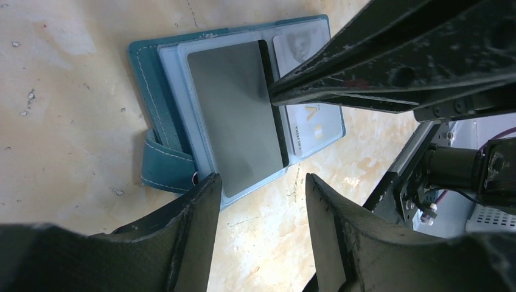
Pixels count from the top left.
A point further along the ray from the white VIP card at x=314, y=118 past the grey card at x=226, y=68 lies on which side of the grey card at x=226, y=68, right or left?
Answer:
left
To widen the gap between the grey card at x=226, y=68 and the white VIP card at x=314, y=118 by nudging only the white VIP card at x=314, y=118, which side of the white VIP card at x=314, y=118 do you touch, left or right, in the camera's view?
Answer:
left
